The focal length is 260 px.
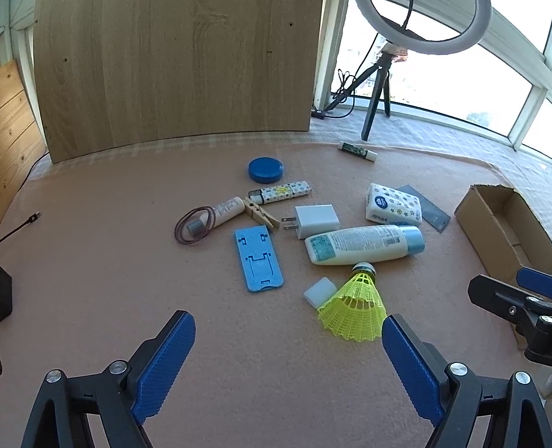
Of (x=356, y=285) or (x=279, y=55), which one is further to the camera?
(x=279, y=55)

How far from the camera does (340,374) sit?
19.8cm

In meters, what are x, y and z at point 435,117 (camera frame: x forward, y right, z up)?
(0.623, 0.476, 0.333)

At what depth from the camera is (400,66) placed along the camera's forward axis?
53.3cm

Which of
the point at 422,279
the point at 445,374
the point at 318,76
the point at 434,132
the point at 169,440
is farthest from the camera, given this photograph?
the point at 434,132

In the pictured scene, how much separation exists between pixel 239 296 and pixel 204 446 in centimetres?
15.0

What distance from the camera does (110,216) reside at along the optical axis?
30.1cm

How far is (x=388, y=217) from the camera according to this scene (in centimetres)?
30.9

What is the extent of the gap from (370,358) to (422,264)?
0.477 ft

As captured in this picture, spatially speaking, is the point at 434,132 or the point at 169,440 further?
the point at 434,132

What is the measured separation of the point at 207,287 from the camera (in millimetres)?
249

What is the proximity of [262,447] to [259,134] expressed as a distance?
45.9cm

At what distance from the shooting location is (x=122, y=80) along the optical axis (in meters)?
0.341

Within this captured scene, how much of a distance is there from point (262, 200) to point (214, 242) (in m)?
0.083

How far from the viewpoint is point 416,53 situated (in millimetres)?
505

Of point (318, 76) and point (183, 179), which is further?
point (318, 76)

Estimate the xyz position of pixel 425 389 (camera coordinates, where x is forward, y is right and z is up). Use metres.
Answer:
(0.056, 0.045, -0.050)

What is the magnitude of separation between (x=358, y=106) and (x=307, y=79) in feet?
0.758

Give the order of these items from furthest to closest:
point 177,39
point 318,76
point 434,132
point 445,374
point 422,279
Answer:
point 434,132
point 318,76
point 177,39
point 422,279
point 445,374

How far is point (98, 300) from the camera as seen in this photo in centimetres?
22.3

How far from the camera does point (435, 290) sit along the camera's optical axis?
26.0cm

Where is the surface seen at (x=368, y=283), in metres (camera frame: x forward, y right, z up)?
(0.221, 0.085, -0.055)

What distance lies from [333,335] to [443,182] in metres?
0.373
